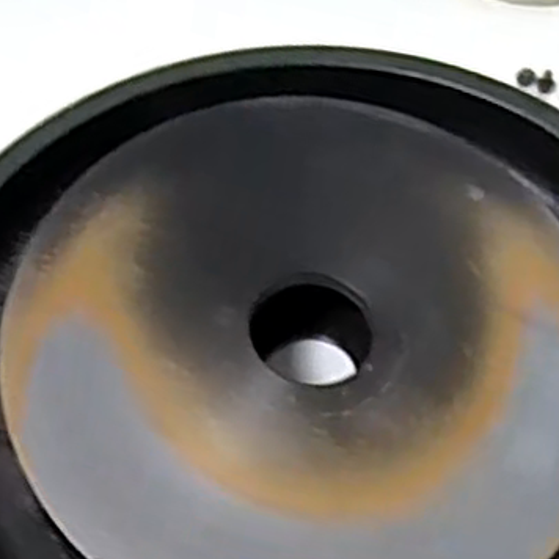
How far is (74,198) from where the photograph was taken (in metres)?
0.325

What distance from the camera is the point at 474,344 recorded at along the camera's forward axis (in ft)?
1.000

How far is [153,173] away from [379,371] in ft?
0.329

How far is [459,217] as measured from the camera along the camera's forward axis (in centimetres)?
32.7

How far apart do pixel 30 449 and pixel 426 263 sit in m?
0.133

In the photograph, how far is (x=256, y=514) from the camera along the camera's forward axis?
0.275 m

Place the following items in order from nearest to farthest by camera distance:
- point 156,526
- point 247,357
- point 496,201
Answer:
point 156,526 → point 247,357 → point 496,201

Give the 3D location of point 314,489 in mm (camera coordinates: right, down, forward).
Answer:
(10, 59, 279)

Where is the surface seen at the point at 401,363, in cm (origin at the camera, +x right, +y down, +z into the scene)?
(3.6, 2.5, 29.8)

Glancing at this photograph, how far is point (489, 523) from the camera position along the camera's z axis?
275 mm

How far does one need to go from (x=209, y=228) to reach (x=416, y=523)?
0.368 ft

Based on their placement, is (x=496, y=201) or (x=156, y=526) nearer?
(x=156, y=526)

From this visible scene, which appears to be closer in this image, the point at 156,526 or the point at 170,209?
the point at 156,526

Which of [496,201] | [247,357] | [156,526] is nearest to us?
[156,526]

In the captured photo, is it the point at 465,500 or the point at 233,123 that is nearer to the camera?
the point at 465,500

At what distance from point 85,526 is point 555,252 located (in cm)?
17.0

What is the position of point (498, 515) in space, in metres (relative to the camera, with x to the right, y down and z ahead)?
(0.061, 0.066, 0.277)

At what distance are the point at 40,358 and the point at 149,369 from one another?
1.29 inches

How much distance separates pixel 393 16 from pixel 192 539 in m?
0.286

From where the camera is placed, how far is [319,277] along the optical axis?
31.0 cm

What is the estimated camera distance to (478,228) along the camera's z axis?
1.069 feet

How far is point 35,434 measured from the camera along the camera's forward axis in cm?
28.3

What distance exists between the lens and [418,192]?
33.0 cm
